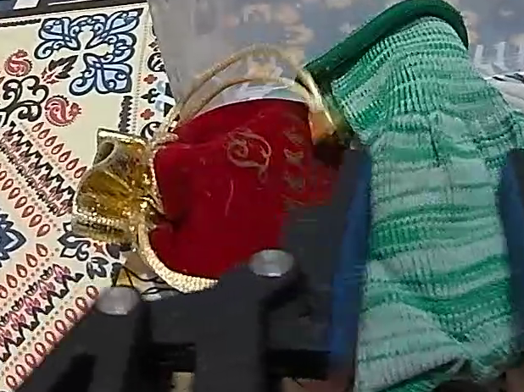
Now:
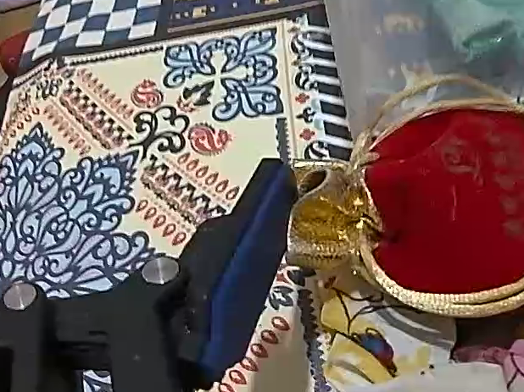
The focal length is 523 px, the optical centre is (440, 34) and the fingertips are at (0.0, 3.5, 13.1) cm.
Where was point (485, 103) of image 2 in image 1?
[299, 100]
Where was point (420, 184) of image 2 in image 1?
[199, 173]
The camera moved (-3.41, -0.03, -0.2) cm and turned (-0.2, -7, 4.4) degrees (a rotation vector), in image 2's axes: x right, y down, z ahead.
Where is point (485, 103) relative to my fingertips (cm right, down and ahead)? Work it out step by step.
Match in image 1: (299, 100)
Lens distortion: small
Corrected for the turn = (299, 100) rotated by (0.2, 7, -4.4) degrees = (371, 105)
Parallax in x = 371 − 485 = -114 px
Pixels from centre = 371 − 440 = -69 px
Depth = (focal length × move right − pixels from centre × move ahead) / parallax = (523 × (-3.41) − (-69) × (-0.2)) / (-114) = (-1783.43 − 13.8) / (-114) = -1797.23 / (-114) = 15.8 cm
Right of the camera = (x − centre x) × depth / focal length = (485 − 440) × 15.8 / 523 = 1.4 cm
Down from the camera = (y − centre y) × depth / focal length = (103 − 34) × 15.8 / 523 = 2.1 cm
Offset = (right, down, depth) − fingertips = (1.4, 2.1, 15.8) − (0.0, 3.5, 13.1) = (1.4, -1.4, 2.7) cm
Is that point where the fingertips would close? no
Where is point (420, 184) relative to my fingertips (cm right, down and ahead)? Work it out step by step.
Match in image 1: (199, 173)
Lens distortion: too large to triangulate
Estimated depth ≈ 11.7 cm
Right of the camera ≈ -0.4 cm
Down from the camera ≈ 3.5 cm
Offset = (right, down, depth) − fingertips = (-0.4, 3.5, 11.7) − (0.0, 3.5, 13.1) = (-0.4, 0.0, -1.4) cm
Is that point where the fingertips would close? yes
